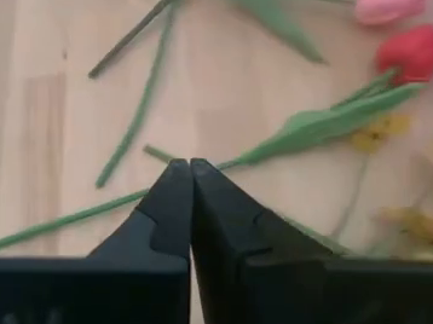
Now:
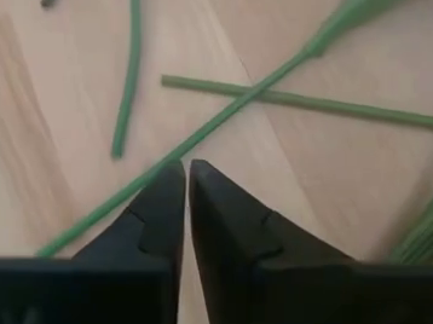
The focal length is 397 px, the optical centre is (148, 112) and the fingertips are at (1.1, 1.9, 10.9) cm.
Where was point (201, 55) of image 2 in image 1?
[176, 140]
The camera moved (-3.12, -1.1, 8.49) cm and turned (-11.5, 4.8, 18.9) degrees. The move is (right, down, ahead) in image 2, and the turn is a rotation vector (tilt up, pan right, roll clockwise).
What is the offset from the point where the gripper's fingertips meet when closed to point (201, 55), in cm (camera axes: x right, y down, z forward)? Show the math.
In image 1: (176, 140)
Lens distortion: small
Corrected for the turn = (176, 140) rotated by (11.5, -4.8, -18.9) degrees = (138, 56)
Shift in x = 138 − 201 = -63 px
Pixels from centre = 138 − 148 = -10 px
Depth = (focal length × move right − pixels from centre × move ahead) / shift = (397 × (-3.12) − (-10) × 8.49) / (-63) = (-1238.64 − (-84.9)) / (-63) = -1153.74 / (-63) = 18.3 cm
Right of the camera = (x − centre x) × depth / focal length = (201 − 148) × 18.3 / 397 = 2.4 cm
Down from the camera = (y − centre y) × depth / focal length = (55 − 112) × 18.3 / 397 = -2.6 cm
From the fingertips = (right, down, depth) − fingertips = (2.4, -2.6, 18.3) − (1.1, 1.9, 10.9) = (1.3, -4.5, 7.4) cm
Is that point where the fingertips would close? no
